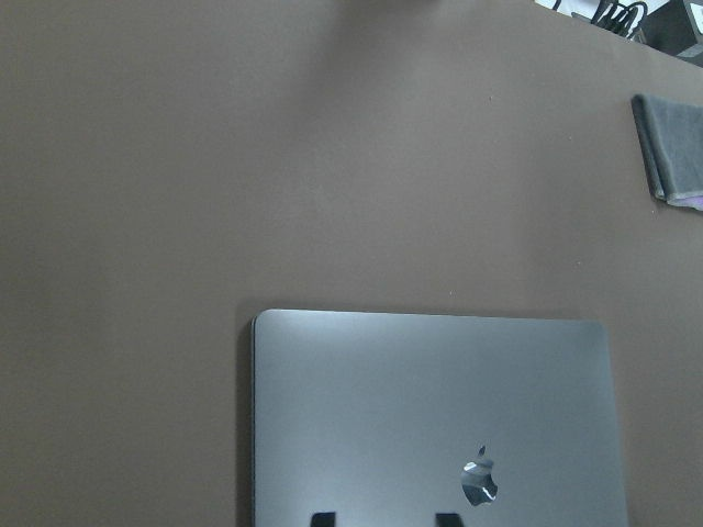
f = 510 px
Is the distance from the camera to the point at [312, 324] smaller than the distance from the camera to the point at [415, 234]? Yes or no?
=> yes
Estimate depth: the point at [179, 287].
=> 28.8 cm
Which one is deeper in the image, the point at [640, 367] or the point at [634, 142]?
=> the point at [634, 142]
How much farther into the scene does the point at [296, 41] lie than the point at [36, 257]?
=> 10.3 cm
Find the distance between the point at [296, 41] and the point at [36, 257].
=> 22.1 cm
